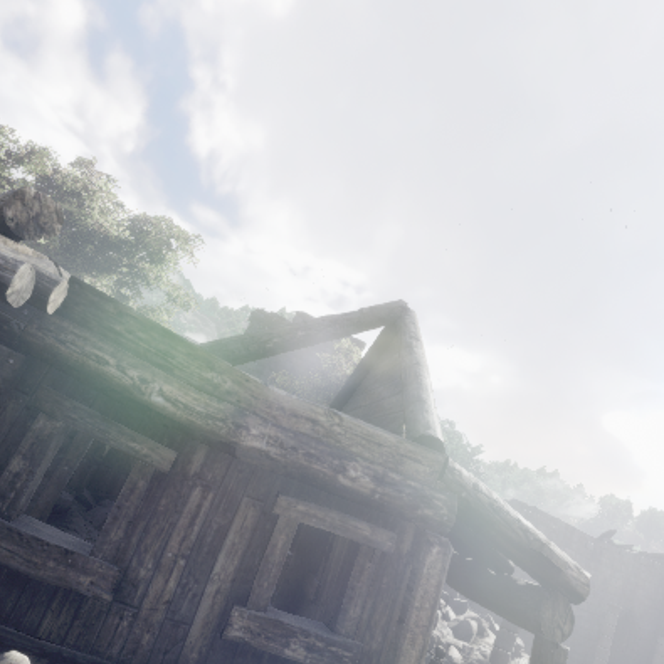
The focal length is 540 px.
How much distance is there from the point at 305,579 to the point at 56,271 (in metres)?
6.27

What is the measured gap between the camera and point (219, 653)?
5.05 meters

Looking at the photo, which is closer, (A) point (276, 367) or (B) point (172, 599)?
(B) point (172, 599)

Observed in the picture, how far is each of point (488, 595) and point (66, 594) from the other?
5.20 meters

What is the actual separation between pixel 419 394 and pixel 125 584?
3.90 m

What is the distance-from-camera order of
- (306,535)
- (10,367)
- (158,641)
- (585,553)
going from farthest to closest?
(585,553), (306,535), (10,367), (158,641)

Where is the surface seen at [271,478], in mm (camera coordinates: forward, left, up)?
(5608, 592, -1547)

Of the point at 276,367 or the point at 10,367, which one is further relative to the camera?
the point at 276,367

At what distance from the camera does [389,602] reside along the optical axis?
5.47 metres

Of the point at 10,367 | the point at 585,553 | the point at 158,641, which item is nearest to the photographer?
the point at 158,641

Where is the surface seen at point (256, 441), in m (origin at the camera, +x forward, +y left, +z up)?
(5.54, 0.73, -1.14)

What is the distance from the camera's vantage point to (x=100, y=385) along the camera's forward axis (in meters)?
5.52

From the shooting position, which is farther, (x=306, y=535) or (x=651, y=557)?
(x=651, y=557)

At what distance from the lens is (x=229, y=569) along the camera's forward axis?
528 centimetres

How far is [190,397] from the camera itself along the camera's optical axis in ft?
18.3

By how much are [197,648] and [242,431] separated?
2.04m

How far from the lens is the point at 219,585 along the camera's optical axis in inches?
205

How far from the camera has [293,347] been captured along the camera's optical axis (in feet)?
29.8

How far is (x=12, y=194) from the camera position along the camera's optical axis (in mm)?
5002

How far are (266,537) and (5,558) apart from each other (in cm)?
217

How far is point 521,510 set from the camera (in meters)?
25.9

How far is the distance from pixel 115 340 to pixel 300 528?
684cm

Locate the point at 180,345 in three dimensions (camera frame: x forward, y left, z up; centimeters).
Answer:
(574, 148, -18)
